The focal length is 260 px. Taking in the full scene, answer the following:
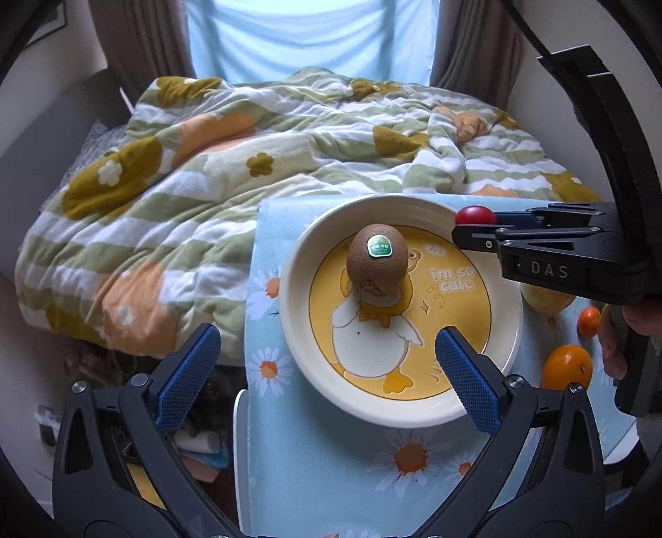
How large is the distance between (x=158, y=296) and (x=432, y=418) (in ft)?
1.596

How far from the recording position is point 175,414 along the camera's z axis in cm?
6.1

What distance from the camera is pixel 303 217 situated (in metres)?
0.267

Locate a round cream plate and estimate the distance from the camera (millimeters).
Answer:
(296, 314), 181 millimeters

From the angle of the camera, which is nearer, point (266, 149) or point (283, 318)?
point (283, 318)

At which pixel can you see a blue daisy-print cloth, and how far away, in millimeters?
(322, 467), 136 millimeters

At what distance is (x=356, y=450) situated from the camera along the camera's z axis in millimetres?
144

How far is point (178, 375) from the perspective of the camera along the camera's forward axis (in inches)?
2.72

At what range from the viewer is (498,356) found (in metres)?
0.154

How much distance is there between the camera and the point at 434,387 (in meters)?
0.162

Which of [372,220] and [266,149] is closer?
[372,220]

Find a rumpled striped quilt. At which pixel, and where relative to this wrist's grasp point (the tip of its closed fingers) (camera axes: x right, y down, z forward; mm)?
[186,174], offset (-346, -226, 398)

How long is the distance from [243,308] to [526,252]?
1.247 ft

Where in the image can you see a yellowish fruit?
(546,304)

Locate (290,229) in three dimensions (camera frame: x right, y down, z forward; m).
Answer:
(-0.040, -0.024, 0.259)

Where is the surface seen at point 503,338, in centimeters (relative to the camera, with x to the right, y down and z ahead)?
(14.1, 6.9, 16.3)

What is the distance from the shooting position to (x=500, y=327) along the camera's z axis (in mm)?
172

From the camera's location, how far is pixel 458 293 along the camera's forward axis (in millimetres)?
206

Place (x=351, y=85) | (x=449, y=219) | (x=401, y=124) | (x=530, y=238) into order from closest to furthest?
1. (x=530, y=238)
2. (x=449, y=219)
3. (x=401, y=124)
4. (x=351, y=85)

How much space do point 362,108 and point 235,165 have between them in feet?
1.777

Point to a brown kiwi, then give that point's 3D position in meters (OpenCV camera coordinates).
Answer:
[375, 265], at (0.034, 0.009, 0.186)

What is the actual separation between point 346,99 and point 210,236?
2.426 feet

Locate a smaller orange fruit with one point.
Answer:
(588, 321)
